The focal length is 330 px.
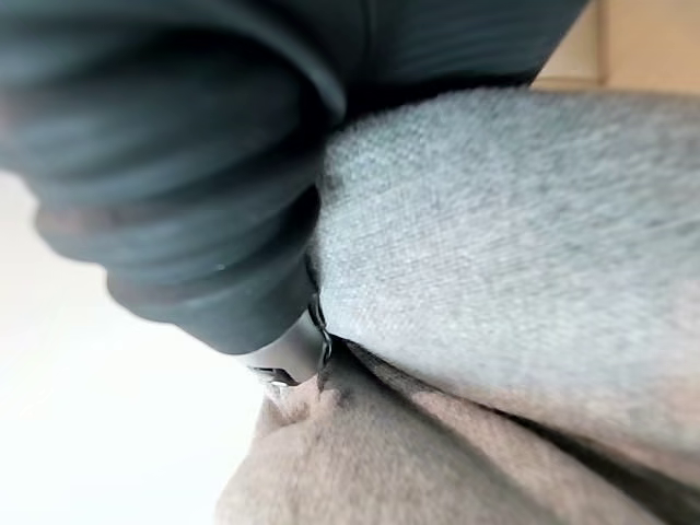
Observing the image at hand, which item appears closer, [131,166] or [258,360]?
[131,166]

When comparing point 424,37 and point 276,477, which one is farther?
point 276,477

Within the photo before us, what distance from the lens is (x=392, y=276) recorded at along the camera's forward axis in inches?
2.95

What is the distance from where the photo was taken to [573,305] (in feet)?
0.214

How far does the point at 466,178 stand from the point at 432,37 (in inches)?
1.02

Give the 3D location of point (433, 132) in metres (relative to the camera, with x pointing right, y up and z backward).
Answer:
(0.019, 0.029, -0.067)

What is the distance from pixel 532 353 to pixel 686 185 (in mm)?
40

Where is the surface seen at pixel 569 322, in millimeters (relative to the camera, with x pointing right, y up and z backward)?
(46, -9, -67)

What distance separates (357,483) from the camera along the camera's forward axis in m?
0.075

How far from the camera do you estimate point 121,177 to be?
0.045m

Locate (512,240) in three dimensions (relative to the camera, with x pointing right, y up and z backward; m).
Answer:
(0.035, 0.007, -0.067)

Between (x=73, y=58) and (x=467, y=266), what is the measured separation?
0.070m

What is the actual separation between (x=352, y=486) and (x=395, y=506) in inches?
0.39

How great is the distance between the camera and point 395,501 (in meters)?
0.071

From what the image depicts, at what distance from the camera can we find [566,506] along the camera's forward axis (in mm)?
67

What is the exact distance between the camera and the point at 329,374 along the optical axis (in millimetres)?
87

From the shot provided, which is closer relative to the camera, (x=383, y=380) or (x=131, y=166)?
(x=131, y=166)

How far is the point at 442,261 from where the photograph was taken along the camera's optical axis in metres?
0.073

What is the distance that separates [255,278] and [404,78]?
4.7 centimetres

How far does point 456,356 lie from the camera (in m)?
0.078

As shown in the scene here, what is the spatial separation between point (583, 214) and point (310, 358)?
65mm
